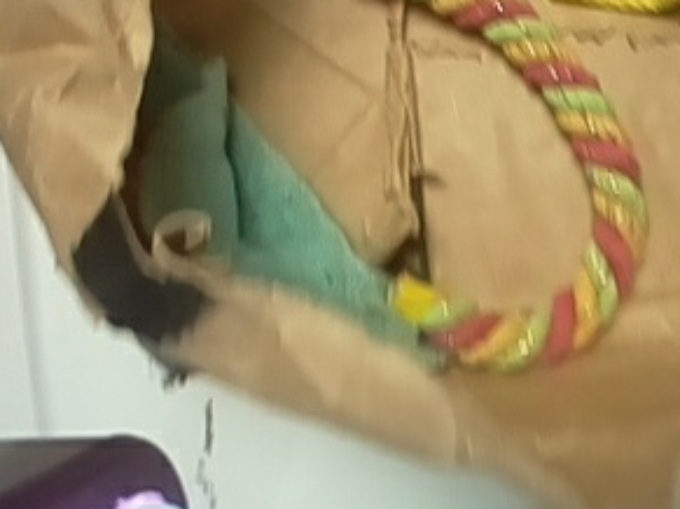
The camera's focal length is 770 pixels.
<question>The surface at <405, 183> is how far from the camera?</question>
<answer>About 25.9 centimeters.</answer>
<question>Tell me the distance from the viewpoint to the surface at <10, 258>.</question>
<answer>About 29.7 centimeters.</answer>
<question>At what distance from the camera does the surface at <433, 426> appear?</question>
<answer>About 14.5 centimeters.</answer>
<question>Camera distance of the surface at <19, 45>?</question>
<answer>About 19.1 centimeters.</answer>
